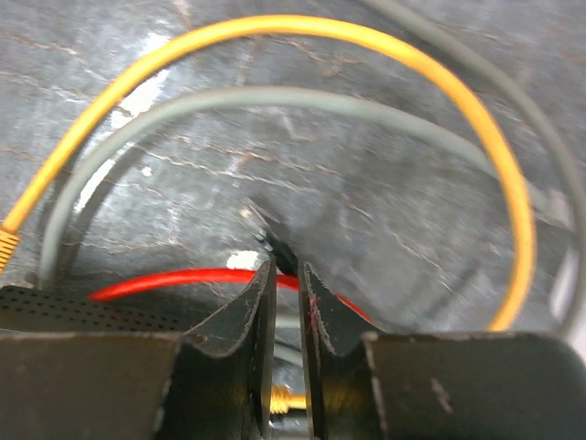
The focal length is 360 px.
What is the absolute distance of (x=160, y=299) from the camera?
0.18 m

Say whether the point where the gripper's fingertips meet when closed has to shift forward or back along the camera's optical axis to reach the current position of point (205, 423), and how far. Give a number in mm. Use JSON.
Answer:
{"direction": "back", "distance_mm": 103}

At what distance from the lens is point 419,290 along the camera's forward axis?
0.18m

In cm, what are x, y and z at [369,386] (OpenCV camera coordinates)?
(0.8, 1.7, 3.6)

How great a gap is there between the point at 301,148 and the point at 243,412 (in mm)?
111

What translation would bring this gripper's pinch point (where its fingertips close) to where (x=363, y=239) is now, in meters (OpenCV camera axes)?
(0.036, -0.012, 0.018)

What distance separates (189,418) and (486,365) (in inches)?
1.23

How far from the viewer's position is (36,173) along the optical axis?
0.16 m

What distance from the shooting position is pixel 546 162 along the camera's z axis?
15.4 centimetres

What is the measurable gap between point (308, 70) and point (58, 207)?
0.13 metres

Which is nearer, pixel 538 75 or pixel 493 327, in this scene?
pixel 538 75

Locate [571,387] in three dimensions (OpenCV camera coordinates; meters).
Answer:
(0.025, 0.015, 0.031)

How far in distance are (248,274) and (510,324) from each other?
0.451ft

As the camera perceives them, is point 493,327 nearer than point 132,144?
No

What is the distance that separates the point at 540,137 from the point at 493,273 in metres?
0.07

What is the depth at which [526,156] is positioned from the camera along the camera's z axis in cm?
15.3

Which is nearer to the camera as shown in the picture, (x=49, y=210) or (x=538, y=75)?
(x=538, y=75)

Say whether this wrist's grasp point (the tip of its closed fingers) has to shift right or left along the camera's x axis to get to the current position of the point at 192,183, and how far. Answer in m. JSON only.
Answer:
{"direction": "left", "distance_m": 0.041}

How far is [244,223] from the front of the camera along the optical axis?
164 millimetres

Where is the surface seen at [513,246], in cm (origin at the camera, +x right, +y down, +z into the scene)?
(10.5, 1.2, 16.8)

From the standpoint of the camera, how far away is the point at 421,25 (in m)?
0.14

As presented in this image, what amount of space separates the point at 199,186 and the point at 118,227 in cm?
4.4

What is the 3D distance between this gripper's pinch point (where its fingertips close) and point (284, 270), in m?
0.02

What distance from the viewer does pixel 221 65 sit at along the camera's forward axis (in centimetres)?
14.1

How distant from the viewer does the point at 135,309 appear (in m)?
0.16
